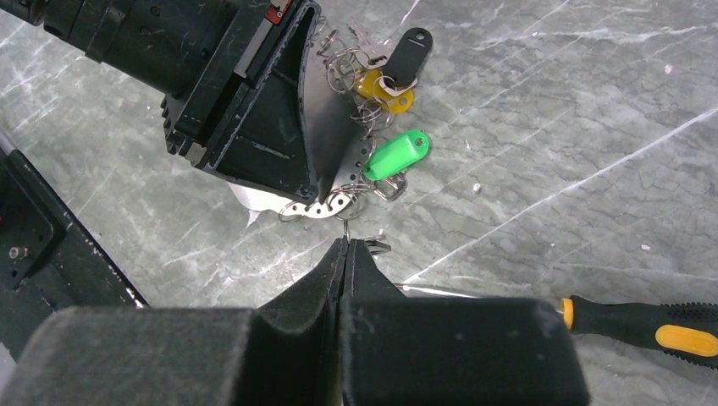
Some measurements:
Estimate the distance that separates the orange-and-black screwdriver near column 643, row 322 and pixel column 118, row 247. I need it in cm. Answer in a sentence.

The 3D distance between the orange-and-black screwdriver near column 643, row 322 and pixel column 118, row 247 comes to 37.1 cm.

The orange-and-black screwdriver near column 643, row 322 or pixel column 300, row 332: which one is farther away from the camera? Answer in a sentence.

Depth comparison of the orange-and-black screwdriver near column 643, row 322 and pixel column 300, row 332: the farther is the orange-and-black screwdriver near column 643, row 322.

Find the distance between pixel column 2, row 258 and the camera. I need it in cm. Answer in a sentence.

The distance between the lens and pixel column 2, row 258 is 32.8 cm.

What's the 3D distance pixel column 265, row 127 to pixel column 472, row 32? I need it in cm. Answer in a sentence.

Pixel column 265, row 127 and pixel column 472, row 32 sit about 15.9 cm from each other.

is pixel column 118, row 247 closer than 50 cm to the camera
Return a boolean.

True

